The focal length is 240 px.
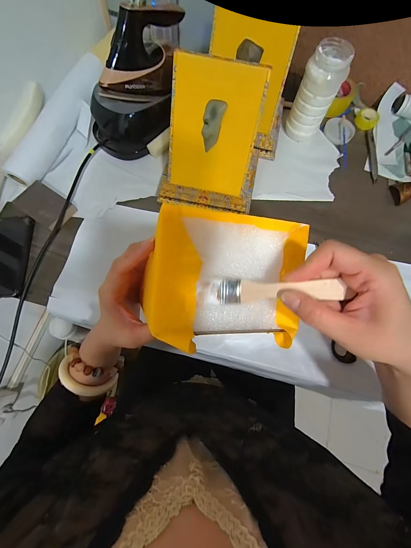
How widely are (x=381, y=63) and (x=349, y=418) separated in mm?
1172

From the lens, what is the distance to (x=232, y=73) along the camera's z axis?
0.372 m

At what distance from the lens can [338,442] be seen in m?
0.959

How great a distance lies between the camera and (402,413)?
26.4 centimetres

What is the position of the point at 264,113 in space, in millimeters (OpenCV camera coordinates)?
(126, -343, 511)

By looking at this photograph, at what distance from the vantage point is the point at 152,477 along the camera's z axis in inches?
8.44

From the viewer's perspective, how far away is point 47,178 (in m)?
0.530

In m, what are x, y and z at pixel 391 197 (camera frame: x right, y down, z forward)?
(0.423, -0.174, 0.543)

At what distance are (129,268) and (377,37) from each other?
30.13 inches

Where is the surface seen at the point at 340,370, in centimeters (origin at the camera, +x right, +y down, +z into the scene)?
(24.2, 17.2, 42.7)

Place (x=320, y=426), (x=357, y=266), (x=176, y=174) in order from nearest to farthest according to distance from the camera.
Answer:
(x=357, y=266) < (x=176, y=174) < (x=320, y=426)

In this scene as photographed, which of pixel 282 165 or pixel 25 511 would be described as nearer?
pixel 25 511

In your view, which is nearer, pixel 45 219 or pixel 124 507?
pixel 124 507

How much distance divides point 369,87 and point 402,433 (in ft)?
2.500

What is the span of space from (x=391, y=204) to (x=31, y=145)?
2.592 ft

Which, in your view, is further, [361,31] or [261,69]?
[361,31]

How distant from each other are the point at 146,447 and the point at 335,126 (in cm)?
74.8

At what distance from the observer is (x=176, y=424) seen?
11.00 inches

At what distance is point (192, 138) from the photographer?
0.432 m

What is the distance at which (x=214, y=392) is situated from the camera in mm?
392

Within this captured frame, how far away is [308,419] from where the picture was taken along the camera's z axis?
3.416 ft

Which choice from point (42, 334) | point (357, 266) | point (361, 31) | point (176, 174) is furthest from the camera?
point (42, 334)

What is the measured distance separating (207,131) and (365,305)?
0.379 meters
